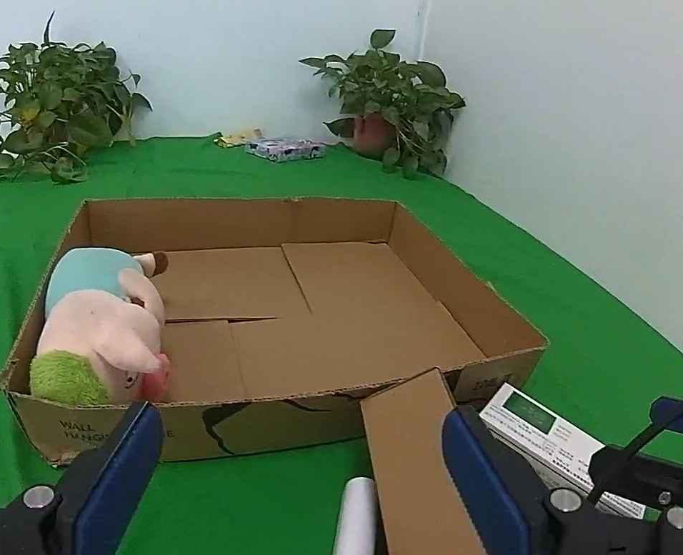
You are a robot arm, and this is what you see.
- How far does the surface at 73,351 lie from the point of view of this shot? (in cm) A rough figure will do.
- about 24 centimetres
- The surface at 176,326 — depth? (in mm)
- about 411 millimetres
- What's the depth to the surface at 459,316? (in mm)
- about 483 millimetres
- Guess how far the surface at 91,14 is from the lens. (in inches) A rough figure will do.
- about 38 inches
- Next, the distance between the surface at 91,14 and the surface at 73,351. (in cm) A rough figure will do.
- about 124 centimetres
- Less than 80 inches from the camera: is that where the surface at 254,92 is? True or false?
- true
